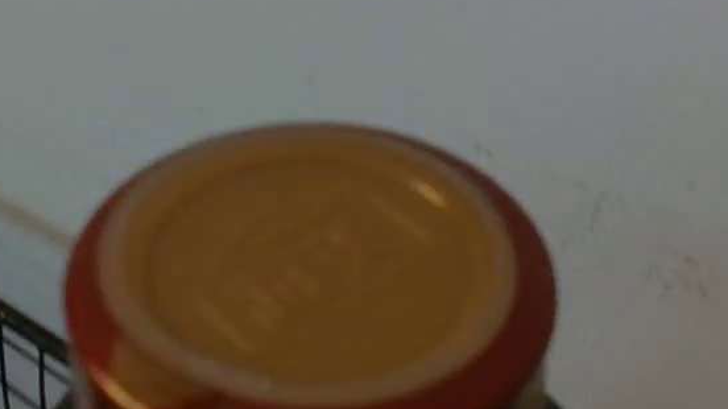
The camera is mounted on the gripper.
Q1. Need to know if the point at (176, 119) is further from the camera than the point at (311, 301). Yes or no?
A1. yes

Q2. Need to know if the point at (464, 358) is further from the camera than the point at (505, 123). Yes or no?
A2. no

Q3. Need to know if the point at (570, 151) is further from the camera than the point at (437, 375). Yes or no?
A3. yes

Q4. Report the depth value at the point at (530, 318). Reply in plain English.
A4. It's about 3.2 inches away.

